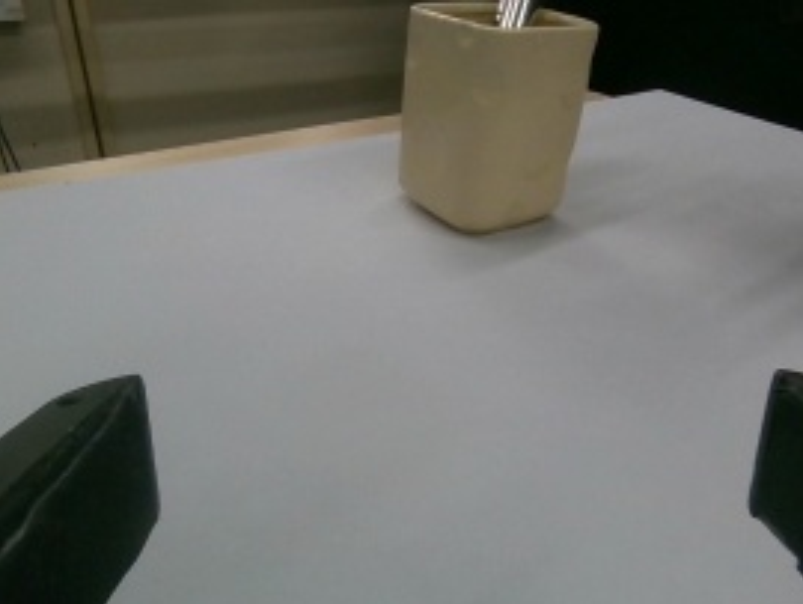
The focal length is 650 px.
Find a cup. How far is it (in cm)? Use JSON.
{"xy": [498, 81], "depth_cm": 31.4}
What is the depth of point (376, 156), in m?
0.468
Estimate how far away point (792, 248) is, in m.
0.384
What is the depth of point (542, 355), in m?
0.280
